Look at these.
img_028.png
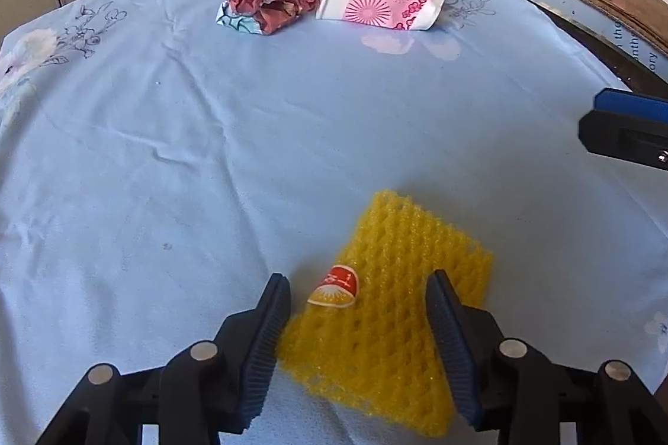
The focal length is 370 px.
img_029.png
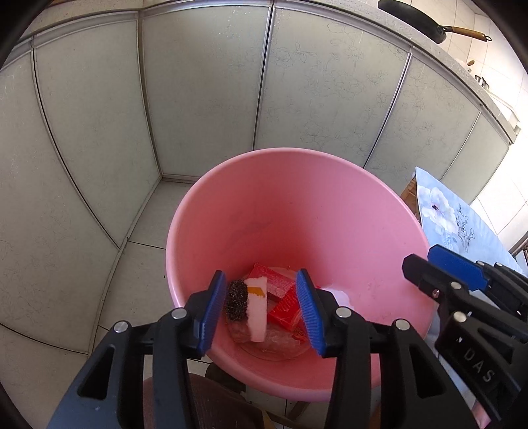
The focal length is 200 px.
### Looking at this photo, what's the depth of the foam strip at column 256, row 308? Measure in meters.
0.263 metres.

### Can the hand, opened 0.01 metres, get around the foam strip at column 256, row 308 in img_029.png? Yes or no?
No.

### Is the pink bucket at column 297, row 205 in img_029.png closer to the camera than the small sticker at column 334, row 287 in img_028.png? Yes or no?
No.

